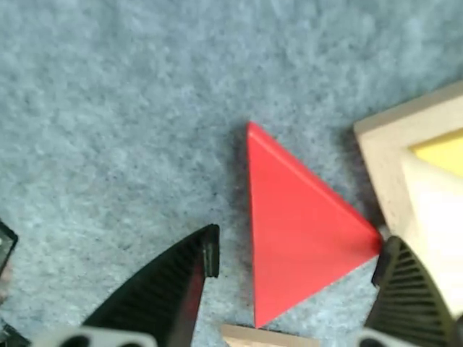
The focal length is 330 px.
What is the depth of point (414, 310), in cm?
8.1
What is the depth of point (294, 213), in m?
0.104
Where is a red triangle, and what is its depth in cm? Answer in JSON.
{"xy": [311, 238], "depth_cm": 10.9}
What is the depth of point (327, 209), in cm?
10.5
